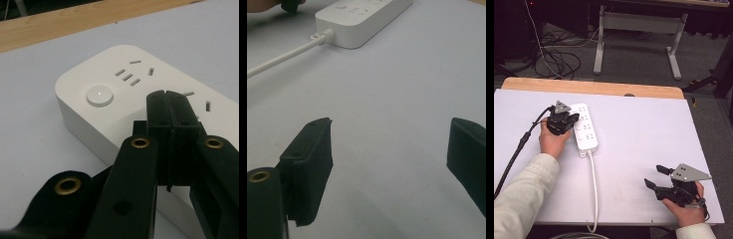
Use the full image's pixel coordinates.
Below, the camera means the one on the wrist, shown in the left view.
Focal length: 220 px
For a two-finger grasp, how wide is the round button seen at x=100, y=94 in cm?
1.4 centimeters

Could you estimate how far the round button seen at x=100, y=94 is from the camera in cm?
12.0 centimeters

